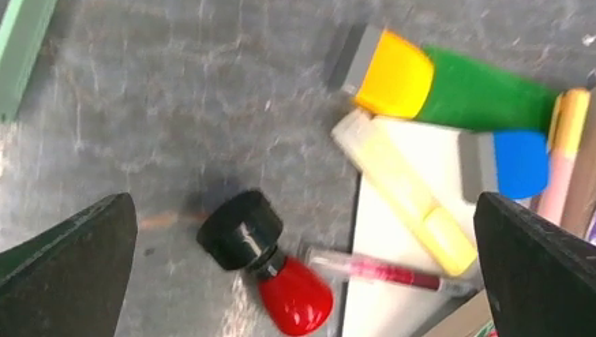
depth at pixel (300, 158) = 0.335m
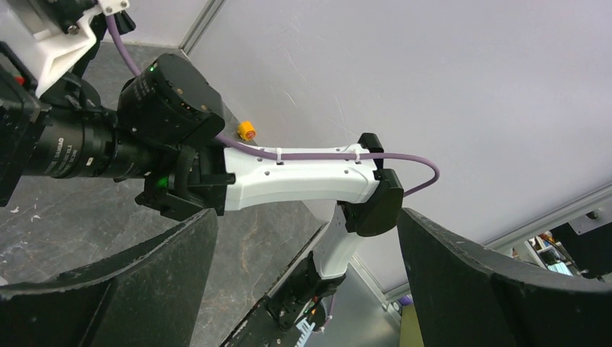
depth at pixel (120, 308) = 0.072m
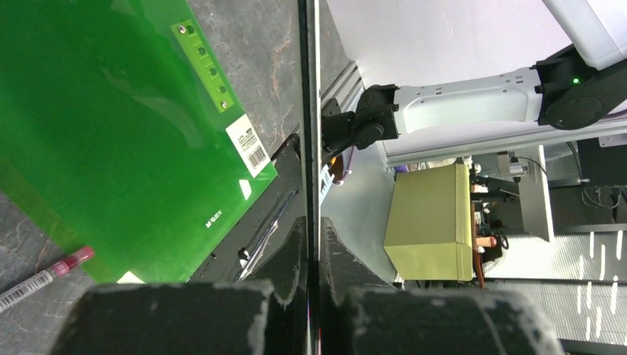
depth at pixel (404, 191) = 0.915m
